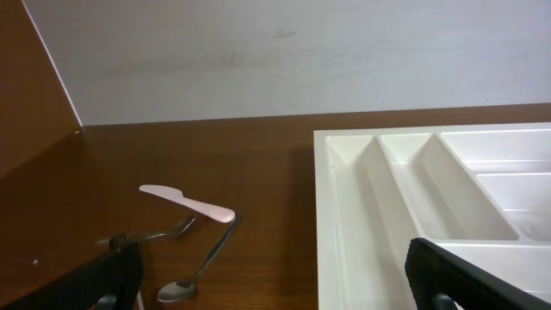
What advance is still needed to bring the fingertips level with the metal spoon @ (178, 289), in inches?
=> 4.5
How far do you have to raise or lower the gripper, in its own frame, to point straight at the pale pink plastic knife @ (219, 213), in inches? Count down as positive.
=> 6.1
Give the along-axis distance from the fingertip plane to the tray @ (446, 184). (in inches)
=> 9.0
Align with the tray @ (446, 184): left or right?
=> right
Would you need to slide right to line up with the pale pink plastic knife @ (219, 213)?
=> No
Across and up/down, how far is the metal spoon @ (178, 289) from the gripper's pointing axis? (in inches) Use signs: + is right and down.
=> [-3.7, 6.4]
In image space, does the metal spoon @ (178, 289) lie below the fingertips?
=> Yes
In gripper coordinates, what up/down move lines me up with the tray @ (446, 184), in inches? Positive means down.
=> 4.5
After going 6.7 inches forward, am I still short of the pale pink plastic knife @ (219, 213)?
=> Yes
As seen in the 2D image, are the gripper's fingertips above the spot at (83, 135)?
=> No
